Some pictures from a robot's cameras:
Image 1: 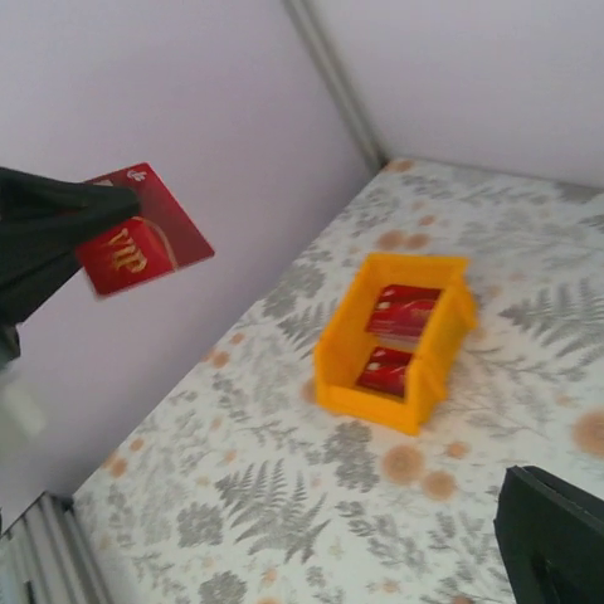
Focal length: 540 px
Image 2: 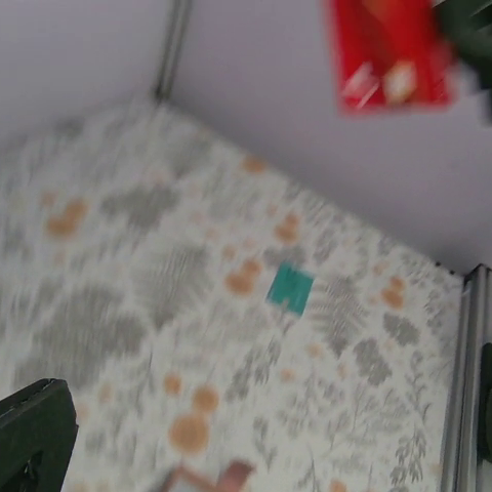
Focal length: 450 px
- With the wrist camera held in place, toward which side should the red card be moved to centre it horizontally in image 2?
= left
